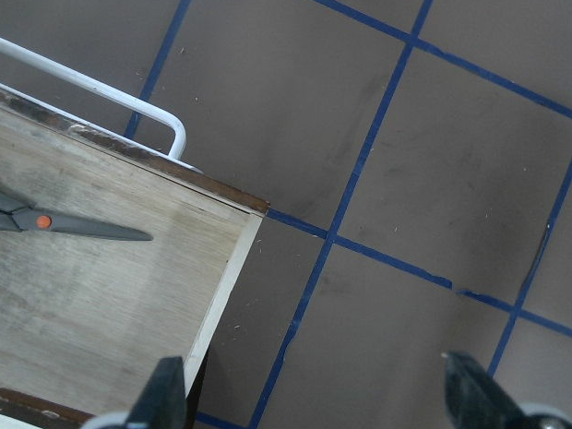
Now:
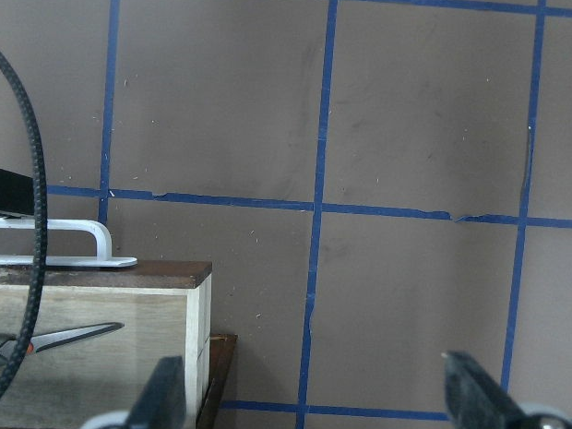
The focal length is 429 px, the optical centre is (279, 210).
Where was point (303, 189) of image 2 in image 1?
[321, 215]
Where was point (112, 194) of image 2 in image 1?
hidden
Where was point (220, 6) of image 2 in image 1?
[301, 12]
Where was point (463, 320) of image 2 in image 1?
[433, 390]
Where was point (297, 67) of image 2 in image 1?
[355, 96]
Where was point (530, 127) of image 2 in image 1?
[548, 226]
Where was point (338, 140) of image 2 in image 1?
[370, 179]
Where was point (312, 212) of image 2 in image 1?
[323, 240]
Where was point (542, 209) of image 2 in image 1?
[536, 305]
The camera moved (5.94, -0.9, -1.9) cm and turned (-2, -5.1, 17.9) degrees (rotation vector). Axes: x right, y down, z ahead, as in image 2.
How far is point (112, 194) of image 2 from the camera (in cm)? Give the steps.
In image 1: hidden, so can't triangulate
Depth ≈ 48.7 cm
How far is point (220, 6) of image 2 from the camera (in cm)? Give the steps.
In image 1: (301, 12)
Lens distortion: small
Corrected for the turn = (301, 12) rotated by (2, 5.1, -17.9) degrees = (274, -10)
Shift in x = 274 − 220 = 54 px
Pixels from centre = 274 − 279 = -5 px
Depth = (focal length × move right − pixels from centre × move ahead) ÷ shift = (429 × 5.94 − (-5) × (-1.9)) ÷ 54 = (2548.26 − 9.5) ÷ 54 = 2538.76 ÷ 54 = 47.0 cm
